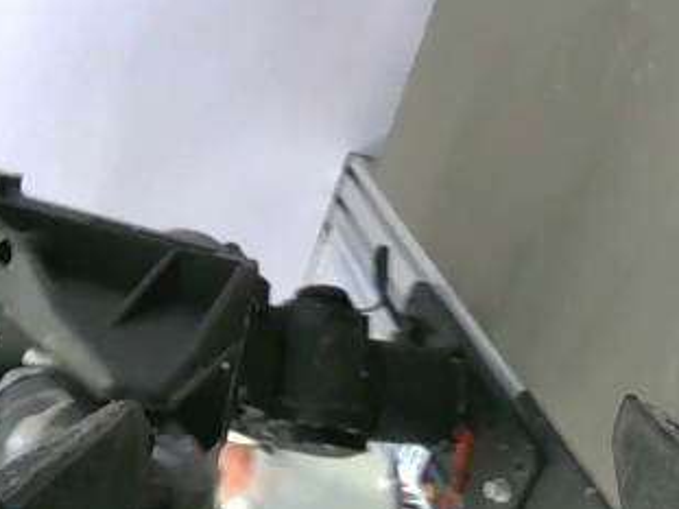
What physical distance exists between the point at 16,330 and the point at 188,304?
56 mm

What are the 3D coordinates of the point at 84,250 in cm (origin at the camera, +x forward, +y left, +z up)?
(24.5, 7.1, 0.1)

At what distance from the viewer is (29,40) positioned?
2.187ft

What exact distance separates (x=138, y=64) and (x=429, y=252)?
10.93 inches

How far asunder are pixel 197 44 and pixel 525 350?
1.235 ft

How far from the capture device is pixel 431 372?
1.659 ft

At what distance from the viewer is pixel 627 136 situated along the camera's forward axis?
435 mm

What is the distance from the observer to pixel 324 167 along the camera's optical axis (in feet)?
2.56

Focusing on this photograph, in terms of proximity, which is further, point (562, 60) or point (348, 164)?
point (348, 164)

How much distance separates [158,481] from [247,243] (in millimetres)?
653

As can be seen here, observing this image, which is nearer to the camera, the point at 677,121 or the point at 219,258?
the point at 219,258

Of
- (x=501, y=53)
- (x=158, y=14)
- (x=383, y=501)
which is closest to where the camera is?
(x=501, y=53)

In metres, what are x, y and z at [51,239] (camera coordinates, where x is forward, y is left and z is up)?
(0.246, 0.080, 0.004)

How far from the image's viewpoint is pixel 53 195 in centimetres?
73.1

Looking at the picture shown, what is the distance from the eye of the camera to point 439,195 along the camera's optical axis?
619 mm

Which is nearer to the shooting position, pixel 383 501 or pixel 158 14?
pixel 383 501

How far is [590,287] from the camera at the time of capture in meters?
0.44

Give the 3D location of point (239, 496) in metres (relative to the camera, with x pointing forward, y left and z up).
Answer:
(0.941, 0.110, -0.268)

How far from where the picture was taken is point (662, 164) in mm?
407

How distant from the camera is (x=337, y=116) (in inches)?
29.91

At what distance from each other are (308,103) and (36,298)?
554 mm

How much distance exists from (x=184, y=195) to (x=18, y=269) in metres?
0.54

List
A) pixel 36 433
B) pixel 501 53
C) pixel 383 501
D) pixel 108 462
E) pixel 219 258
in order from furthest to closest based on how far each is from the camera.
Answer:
1. pixel 383 501
2. pixel 501 53
3. pixel 219 258
4. pixel 36 433
5. pixel 108 462
